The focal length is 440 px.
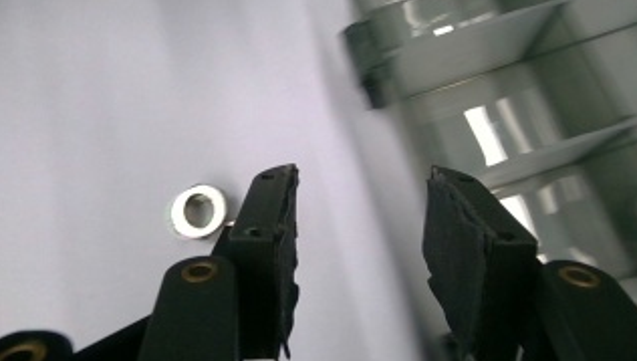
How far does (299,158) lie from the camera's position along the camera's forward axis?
187 mm

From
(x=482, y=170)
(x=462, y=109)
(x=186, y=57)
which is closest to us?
(x=482, y=170)

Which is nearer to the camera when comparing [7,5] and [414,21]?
[414,21]

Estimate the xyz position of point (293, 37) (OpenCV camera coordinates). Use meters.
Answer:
(-0.012, -0.067, 0.202)

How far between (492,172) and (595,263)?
0.053 metres

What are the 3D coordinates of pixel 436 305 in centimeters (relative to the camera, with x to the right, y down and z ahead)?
(4.5, 4.7, 16.8)

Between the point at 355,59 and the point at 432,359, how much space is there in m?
0.115

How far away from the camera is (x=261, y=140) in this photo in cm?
19.1

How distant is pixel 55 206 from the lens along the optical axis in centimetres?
19.3

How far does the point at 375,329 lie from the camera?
16.8cm

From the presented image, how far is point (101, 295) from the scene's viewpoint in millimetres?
182

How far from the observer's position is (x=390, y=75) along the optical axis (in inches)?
6.06

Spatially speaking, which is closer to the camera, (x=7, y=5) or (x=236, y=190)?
(x=236, y=190)

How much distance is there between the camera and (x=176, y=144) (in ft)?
0.638

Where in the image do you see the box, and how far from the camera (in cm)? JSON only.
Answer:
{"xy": [579, 77], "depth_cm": 17.3}

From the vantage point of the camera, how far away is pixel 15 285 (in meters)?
0.187

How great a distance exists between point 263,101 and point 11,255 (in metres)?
0.128

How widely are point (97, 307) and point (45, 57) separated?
0.125 m
